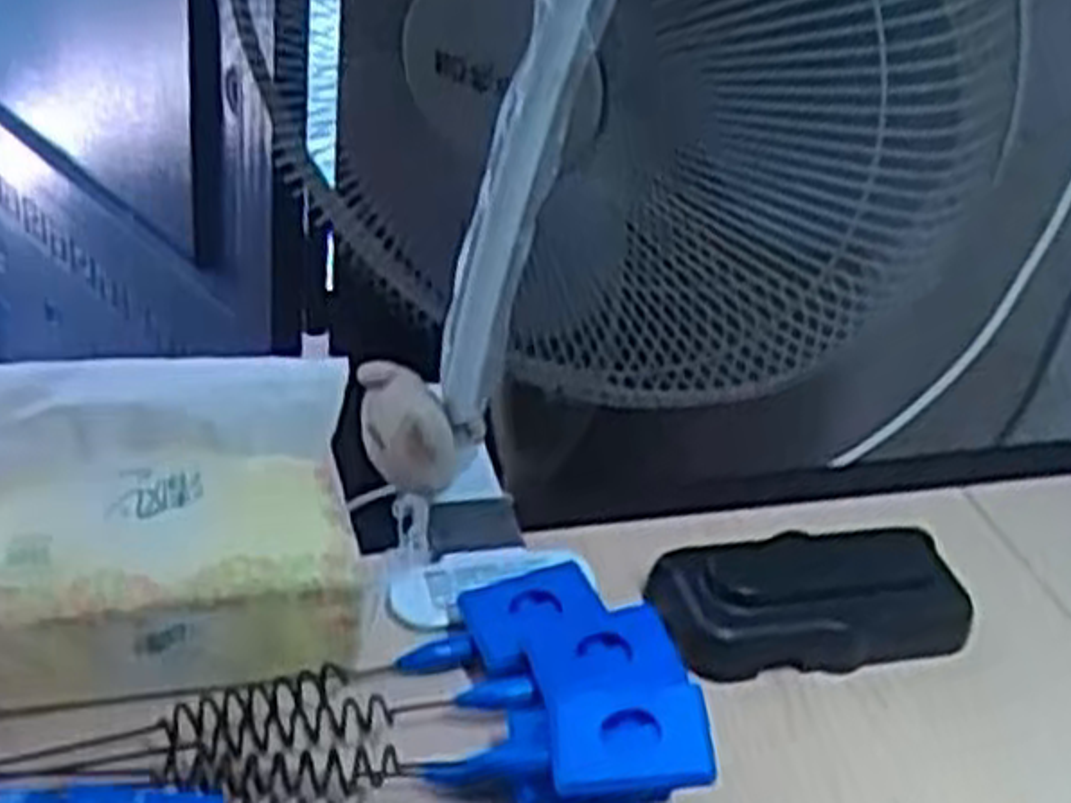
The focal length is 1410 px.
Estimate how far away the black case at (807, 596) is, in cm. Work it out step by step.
Opposite edges: (661, 615), (967, 592)
True span: about 10.7 cm
Apparent span = sqrt((967 - 661)^2 + (615 - 592)^2) = 307 px
Distance = focal length * true span / apparent span = 1410 * 10.7 / 307 = 49.1 cm
